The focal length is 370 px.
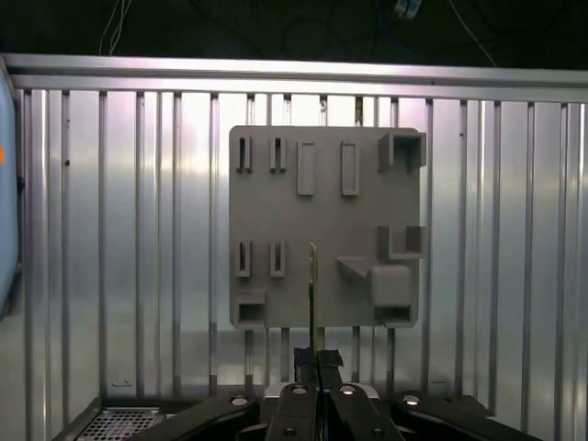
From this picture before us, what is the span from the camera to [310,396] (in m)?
0.114

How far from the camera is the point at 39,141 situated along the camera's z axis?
0.386 m

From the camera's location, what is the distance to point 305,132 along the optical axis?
1.284 feet

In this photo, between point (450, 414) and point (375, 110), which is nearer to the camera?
point (450, 414)

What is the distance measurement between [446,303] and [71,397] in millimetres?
428

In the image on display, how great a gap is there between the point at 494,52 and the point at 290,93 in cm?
120.6

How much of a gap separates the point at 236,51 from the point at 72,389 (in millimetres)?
1109

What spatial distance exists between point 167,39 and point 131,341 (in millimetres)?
1115

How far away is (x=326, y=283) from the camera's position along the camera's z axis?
0.396m

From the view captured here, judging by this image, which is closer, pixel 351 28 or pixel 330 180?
pixel 330 180

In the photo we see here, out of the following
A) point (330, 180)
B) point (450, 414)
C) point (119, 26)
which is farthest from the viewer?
point (119, 26)

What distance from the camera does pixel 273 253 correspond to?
37.2 cm

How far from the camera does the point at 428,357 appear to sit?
1.344ft

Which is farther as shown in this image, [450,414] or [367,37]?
[367,37]

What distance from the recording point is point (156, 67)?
1.273 ft

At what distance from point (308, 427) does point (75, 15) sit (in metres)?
1.511

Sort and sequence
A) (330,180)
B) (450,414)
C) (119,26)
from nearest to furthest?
(450,414)
(330,180)
(119,26)

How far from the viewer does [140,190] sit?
0.393 m

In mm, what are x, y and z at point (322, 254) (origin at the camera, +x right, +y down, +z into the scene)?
(33, 30, 394)

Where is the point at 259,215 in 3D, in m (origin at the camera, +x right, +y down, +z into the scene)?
(-0.035, -0.011, 0.391)

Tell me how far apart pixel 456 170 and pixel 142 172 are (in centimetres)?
34.6

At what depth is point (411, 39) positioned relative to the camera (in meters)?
1.234

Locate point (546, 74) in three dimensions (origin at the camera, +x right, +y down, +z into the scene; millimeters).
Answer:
(289, -172, 409)
